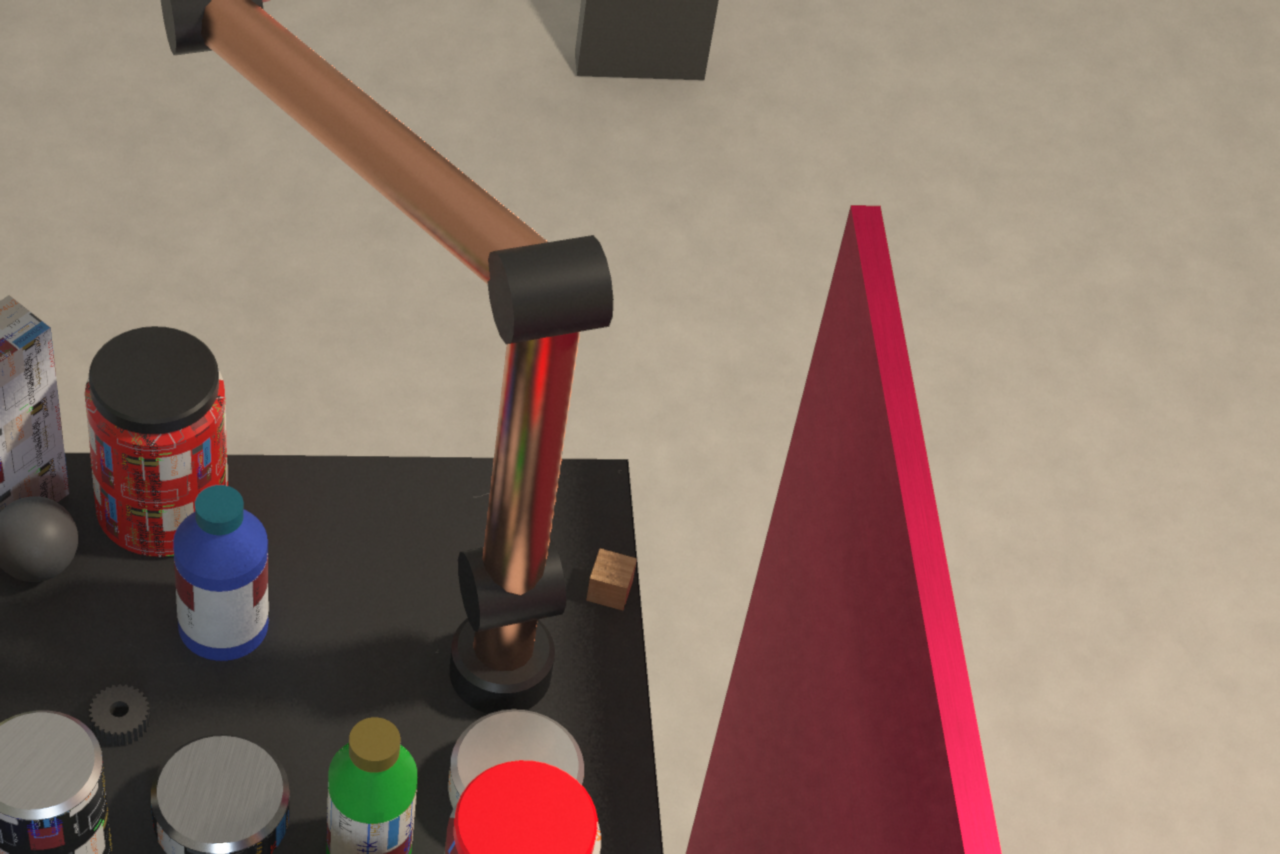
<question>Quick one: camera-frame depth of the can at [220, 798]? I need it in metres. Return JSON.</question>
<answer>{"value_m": 1.51}</answer>
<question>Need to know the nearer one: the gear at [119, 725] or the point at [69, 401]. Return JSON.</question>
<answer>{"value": "gear at [119, 725]"}</answer>
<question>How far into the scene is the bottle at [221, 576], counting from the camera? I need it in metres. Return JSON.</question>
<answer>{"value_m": 1.54}</answer>
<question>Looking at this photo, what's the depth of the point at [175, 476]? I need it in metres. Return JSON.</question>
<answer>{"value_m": 1.59}</answer>
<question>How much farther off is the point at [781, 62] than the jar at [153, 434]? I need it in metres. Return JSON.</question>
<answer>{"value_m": 1.57}</answer>
